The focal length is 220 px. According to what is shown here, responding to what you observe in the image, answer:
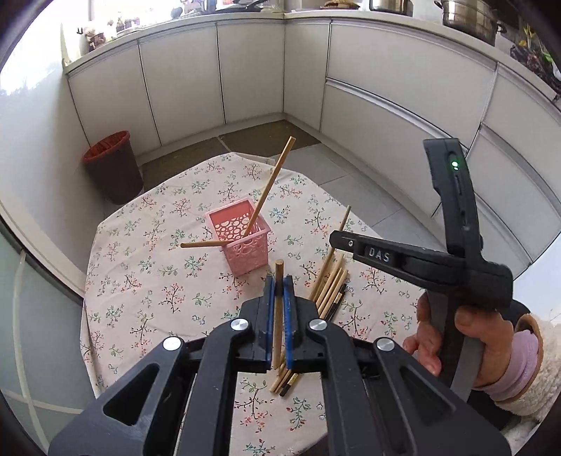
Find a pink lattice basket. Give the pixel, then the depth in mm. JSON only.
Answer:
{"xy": [242, 246], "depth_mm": 306}

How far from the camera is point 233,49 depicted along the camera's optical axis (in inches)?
32.94

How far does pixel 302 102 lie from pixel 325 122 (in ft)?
0.72

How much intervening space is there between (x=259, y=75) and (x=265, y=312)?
4.383 feet

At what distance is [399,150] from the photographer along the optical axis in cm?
71.6

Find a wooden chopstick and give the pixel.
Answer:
(278, 316)

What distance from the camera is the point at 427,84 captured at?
462 millimetres

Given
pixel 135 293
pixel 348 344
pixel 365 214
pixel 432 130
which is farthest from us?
pixel 365 214

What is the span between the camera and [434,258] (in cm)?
9.6

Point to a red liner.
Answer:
(107, 146)

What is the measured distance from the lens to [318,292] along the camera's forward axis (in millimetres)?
348

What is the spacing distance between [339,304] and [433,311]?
231 mm

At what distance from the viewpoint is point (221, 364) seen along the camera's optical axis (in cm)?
5.6

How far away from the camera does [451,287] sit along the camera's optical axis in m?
0.09

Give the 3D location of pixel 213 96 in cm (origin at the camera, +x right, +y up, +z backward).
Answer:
(-37.5, 74.3, -99.6)

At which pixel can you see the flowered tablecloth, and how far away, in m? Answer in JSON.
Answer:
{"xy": [147, 281], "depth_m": 0.349}

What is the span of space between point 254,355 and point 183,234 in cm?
40.6

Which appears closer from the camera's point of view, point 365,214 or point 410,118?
point 410,118

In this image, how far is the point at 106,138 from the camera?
29.57 inches

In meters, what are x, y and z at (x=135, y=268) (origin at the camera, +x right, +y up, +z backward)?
(-0.295, -0.079, -0.364)

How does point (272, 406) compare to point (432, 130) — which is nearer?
point (272, 406)
